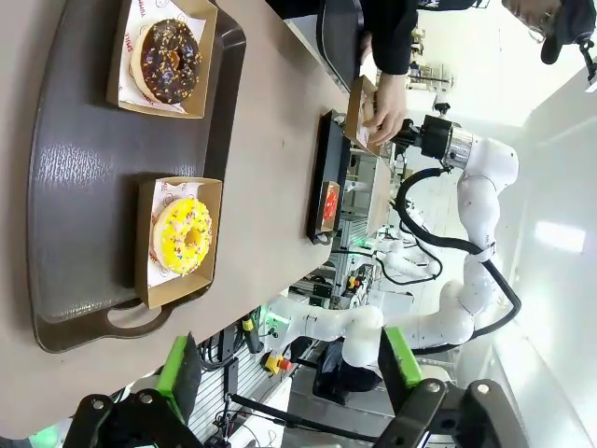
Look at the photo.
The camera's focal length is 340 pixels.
The actual distance between the spot at x=480, y=75 and the spot at x=143, y=196 is close to 190.7 inches.
The actual distance between the spot at x=115, y=385 and the spot at x=352, y=279 is close to 103.7 inches.
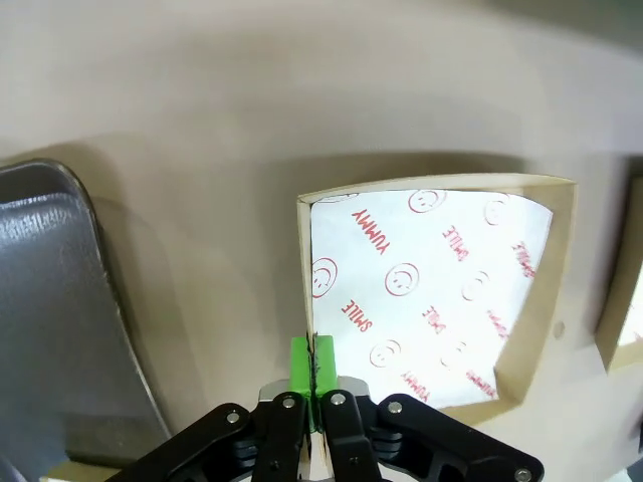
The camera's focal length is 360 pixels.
The actual distance between the spot at x=467, y=163 and the spot at x=38, y=184 is close to 8.2 inches.
The actual distance between the spot at x=325, y=170 and the spot at x=35, y=213 is close to 6.1 inches.
